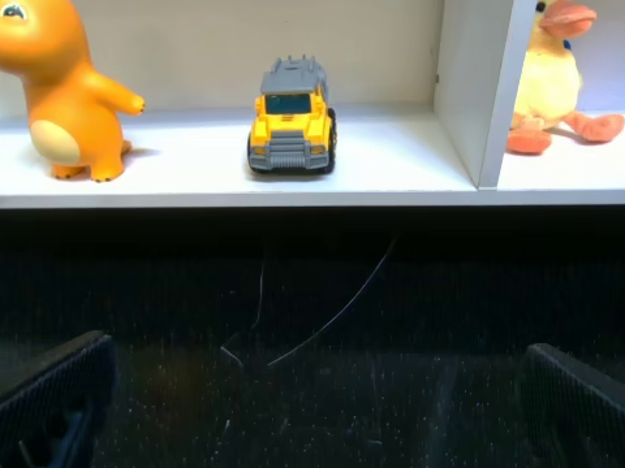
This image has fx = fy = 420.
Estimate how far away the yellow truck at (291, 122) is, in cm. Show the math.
Physical size ≈ 7.9 cm
Edge pixels: (291, 169), (293, 59)
Size in pixels = sqrt((293 - 291)^2 + (169 - 59)^2) = 110 px
Distance from the camera = focal length * physical size / size in pixels = 420 * 7.9 / 110 = 30.2 cm
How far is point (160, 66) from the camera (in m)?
0.457
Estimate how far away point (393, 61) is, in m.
0.430
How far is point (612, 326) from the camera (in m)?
0.294
